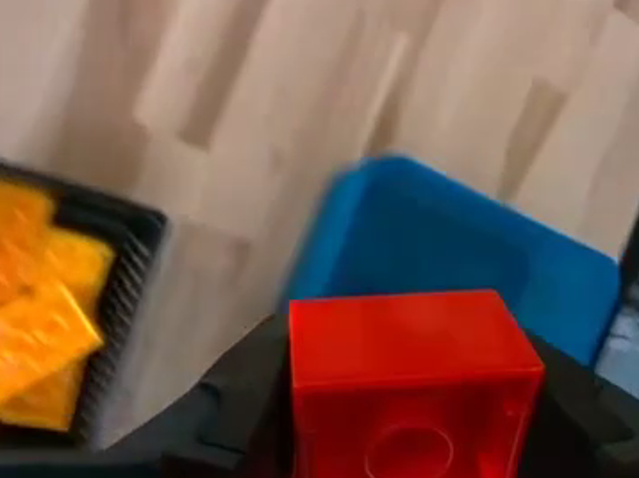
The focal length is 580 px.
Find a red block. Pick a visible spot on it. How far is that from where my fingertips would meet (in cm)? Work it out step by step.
Where the fingertips would meet: pixel (389, 341), depth ≈ 11.0 cm
Red block: pixel (416, 366), depth ≈ 7.7 cm
Ahead = object depth − fingertip depth = 7.7 − 11.0 = -3.3 cm
Right of the fingertips ≈ 0.1 cm
Down from the fingertips ≈ -0.2 cm
Straight-line distance = √(ahead² + right² + down²) = √((-3.3)² + 0.1² + (-0.2)²) = 3.3 cm
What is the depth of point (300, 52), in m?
0.34
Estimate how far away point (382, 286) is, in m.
0.38
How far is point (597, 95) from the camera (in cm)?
41.2
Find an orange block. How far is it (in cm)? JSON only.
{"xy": [29, 339], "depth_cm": 26.8}
